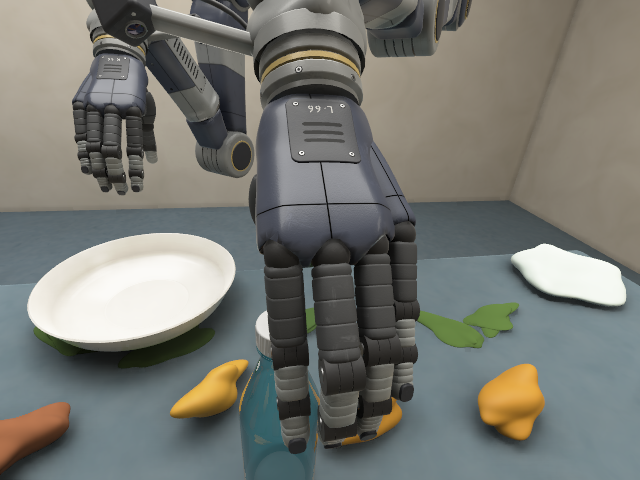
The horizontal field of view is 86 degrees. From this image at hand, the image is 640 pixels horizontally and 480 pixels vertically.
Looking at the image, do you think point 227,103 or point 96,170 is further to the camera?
point 227,103

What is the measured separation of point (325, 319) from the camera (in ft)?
0.447

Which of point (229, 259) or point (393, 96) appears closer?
point (229, 259)

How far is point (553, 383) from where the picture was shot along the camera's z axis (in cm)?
43.3

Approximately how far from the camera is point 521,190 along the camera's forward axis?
10.107ft

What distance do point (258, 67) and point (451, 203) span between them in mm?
3116

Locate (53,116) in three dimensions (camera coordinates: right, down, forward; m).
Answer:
(-1.706, -0.790, 2.180)

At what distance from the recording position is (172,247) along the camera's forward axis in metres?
0.599

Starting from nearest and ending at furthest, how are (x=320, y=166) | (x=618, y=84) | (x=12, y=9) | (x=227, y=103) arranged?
(x=320, y=166), (x=227, y=103), (x=12, y=9), (x=618, y=84)

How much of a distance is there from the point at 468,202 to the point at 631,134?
1179 mm

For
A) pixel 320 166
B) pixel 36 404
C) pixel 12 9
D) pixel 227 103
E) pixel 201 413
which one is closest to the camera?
pixel 320 166

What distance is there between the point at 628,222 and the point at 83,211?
3.747 meters

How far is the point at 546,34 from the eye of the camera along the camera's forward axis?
255.8cm

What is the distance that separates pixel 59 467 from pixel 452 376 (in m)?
0.427

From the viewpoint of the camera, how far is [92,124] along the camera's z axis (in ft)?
1.272

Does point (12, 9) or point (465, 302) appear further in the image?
point (12, 9)

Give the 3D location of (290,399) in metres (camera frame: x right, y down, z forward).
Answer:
(-0.013, 0.071, 0.151)

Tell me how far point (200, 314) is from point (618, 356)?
0.579 metres

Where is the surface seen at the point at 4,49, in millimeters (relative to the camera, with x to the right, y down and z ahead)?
(-1829, -1104, 1974)

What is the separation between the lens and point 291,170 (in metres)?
0.154

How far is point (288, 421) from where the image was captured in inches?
6.06

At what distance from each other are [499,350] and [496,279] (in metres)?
0.194

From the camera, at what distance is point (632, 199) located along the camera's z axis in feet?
7.210
